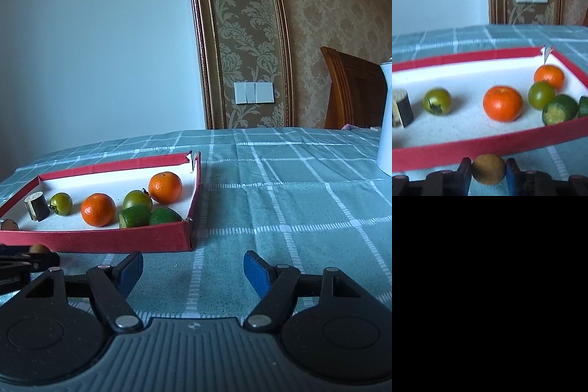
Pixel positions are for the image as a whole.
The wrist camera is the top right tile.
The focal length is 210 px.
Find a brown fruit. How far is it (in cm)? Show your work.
Position in the image: (488, 169)
Edges: (489, 154), (489, 185)
Span in the image = 185 - 154 = 31 px
Physical span: about 2.2 cm
Depth = focal length * physical span / span in the image = 210 * 2.2 / 31 = 14.9 cm
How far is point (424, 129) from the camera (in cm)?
22.7
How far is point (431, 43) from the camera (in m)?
0.49
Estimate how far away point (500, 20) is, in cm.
83.4
